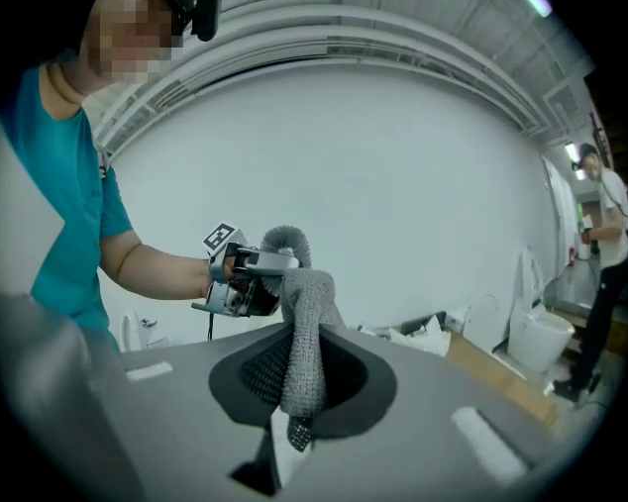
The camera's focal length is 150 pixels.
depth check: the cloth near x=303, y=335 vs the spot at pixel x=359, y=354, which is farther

The cloth near x=303, y=335.

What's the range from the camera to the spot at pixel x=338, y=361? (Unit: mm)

Approximately 73 millimetres.

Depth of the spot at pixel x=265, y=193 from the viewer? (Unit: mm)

Approximately 776 millimetres.

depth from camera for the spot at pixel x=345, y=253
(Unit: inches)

Approximately 30.2 inches.

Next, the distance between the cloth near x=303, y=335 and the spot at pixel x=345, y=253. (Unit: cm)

Approximately 69.9 centimetres.

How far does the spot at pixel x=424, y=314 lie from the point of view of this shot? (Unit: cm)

Approximately 74.7 centimetres.

